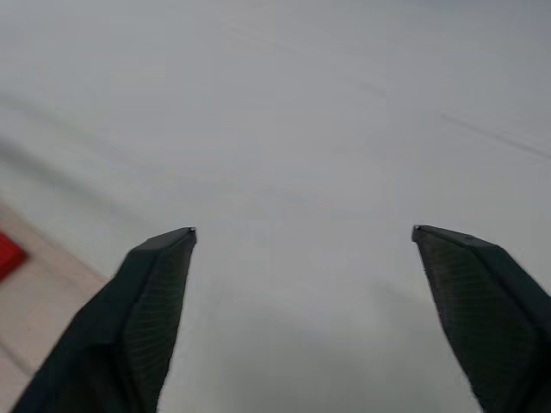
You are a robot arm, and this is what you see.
Between the spot at x=523, y=397 and the spot at x=176, y=308, how much farther out is the latter?
1) 0.8in
2) 1.3in
1
Of the spot at x=139, y=370 and the spot at x=65, y=165, which is a longer way from the camera?
1) the spot at x=139, y=370
2) the spot at x=65, y=165
2
Give me the depth of the spot at x=475, y=376.
1) 3.0in
2) 0.8in
3) 1.9in
4) 1.2in
1
distance camera the spot at x=102, y=184
1) 7.7in
2) 4.3in
1
How far off is the spot at x=64, y=234 from whoever took this picture?
1) 12.6in
2) 7.0in
2
Estimate the distance that separates the spot at x=102, y=184 and the spot at x=64, y=234.
1) 1.4in
2) 0.7in
3) 2.7in
4) 5.2in
1
Say how far the spot at x=475, y=376 is from the spot at x=523, y=397. In inches, please.
0.5in
